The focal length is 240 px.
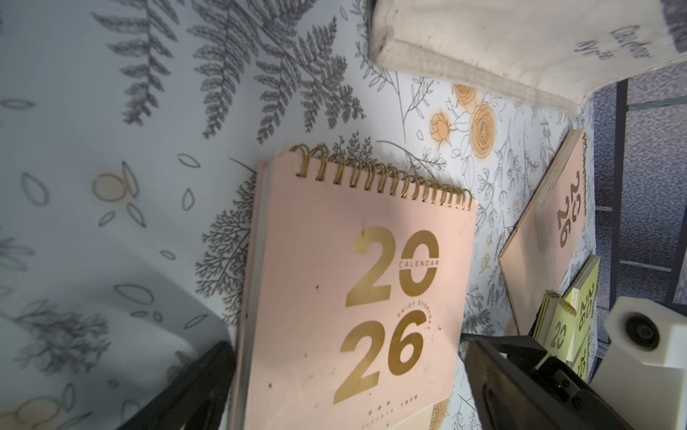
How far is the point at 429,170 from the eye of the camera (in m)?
0.156

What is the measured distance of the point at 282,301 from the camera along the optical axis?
0.306ft

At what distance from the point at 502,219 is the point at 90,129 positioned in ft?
0.899

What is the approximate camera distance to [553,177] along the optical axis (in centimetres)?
26.8

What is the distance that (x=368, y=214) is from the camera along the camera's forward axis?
0.372 ft

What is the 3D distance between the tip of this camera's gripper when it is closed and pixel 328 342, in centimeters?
1.7

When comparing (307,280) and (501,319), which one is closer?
(307,280)

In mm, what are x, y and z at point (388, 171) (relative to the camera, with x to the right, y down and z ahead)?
(23, -22, 135)

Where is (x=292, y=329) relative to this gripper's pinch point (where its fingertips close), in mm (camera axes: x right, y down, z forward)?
(-22, -7, 2)

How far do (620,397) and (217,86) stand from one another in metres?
0.309

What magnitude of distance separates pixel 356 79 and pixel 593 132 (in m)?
0.468

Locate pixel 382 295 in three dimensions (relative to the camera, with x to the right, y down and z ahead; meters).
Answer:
(0.018, 0.040, 0.126)

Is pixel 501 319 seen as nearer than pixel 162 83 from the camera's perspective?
No

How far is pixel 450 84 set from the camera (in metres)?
0.156

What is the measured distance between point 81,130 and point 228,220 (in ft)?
0.147

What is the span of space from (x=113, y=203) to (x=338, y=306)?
0.286ft

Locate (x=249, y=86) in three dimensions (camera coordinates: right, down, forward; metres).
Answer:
(-0.036, -0.044, 0.089)

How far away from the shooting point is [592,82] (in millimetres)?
256

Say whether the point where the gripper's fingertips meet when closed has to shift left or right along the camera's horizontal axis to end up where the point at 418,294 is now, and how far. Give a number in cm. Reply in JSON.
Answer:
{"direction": "right", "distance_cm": 4.2}

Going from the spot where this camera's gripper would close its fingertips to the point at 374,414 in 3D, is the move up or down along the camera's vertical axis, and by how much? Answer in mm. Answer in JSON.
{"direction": "down", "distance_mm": 55}

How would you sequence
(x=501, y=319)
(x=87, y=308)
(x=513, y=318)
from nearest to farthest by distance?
(x=87, y=308) → (x=501, y=319) → (x=513, y=318)

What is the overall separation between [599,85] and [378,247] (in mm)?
341

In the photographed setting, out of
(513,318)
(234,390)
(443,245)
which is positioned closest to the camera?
(234,390)

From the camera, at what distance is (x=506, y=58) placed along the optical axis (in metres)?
0.170

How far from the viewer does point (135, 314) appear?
7.8 cm

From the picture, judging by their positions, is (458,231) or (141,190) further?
(458,231)

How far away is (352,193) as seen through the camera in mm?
106
